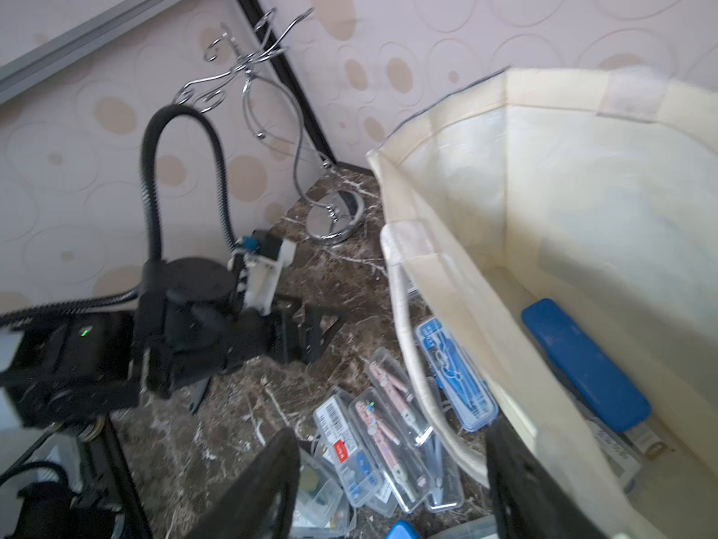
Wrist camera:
the blue case at pixel x=606, y=388 depth from viewpoint: 33 cm.
breadth of the blue case at pixel x=606, y=388: 5 cm.
